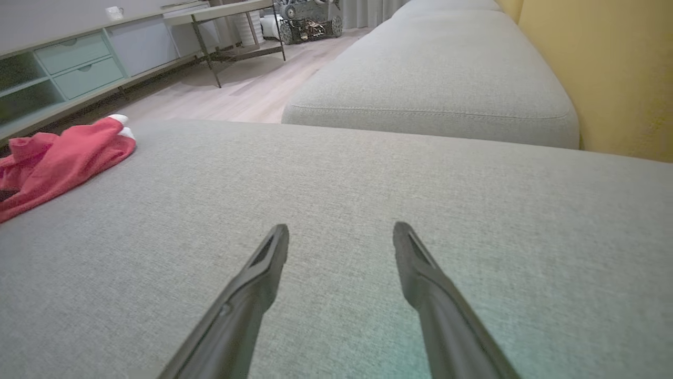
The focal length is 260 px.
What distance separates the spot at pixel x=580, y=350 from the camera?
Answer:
Around 4.5 in.
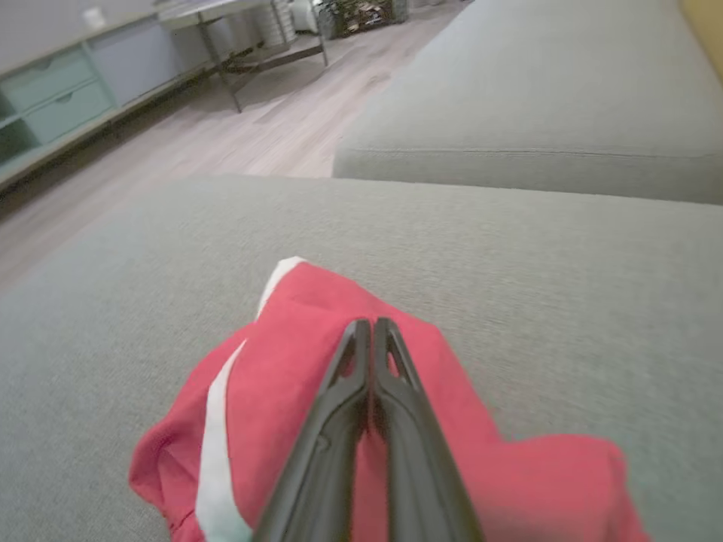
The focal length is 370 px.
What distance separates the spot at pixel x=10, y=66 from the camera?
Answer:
Around 63.4 in.
